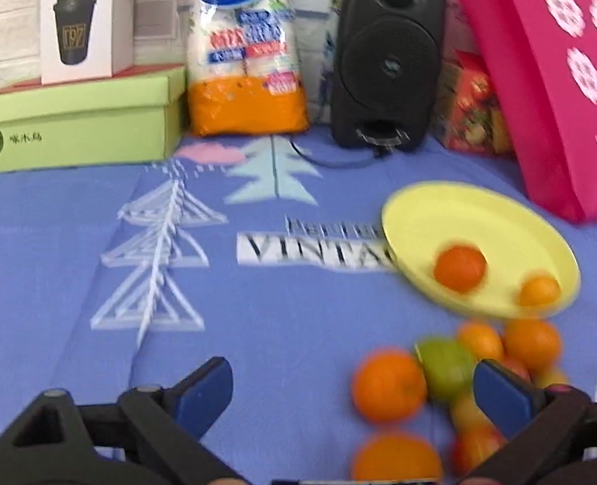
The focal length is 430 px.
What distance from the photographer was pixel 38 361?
0.740ft

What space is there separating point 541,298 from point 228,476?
295 mm

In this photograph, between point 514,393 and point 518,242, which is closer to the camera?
point 514,393

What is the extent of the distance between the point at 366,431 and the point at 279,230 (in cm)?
19.3

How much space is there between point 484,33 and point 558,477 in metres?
0.535

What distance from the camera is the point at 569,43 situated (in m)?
0.424

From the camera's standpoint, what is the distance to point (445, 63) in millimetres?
529

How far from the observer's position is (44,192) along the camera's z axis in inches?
15.09

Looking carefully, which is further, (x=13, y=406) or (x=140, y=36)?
(x=140, y=36)

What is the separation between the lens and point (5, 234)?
32.4cm

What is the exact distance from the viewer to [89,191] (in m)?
0.389

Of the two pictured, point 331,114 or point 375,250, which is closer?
point 375,250

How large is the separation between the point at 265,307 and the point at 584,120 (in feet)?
1.377

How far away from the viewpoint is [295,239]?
13.86 inches

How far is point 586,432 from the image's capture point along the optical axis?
71 millimetres

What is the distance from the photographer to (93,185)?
39.9 cm

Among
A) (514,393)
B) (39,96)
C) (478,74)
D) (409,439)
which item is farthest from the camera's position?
(478,74)

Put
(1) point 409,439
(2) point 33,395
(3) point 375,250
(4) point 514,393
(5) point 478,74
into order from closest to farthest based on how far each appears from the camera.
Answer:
(4) point 514,393 → (1) point 409,439 → (2) point 33,395 → (3) point 375,250 → (5) point 478,74

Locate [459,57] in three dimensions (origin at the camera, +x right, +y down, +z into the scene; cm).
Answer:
(20.1, -24.3, 49.3)

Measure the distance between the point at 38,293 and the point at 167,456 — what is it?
0.264 m

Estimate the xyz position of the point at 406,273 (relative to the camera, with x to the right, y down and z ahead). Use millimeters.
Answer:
(81, 23, 315)

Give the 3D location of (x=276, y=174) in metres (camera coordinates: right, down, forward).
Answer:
(-0.023, -0.071, 0.444)

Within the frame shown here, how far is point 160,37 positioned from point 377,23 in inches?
11.39
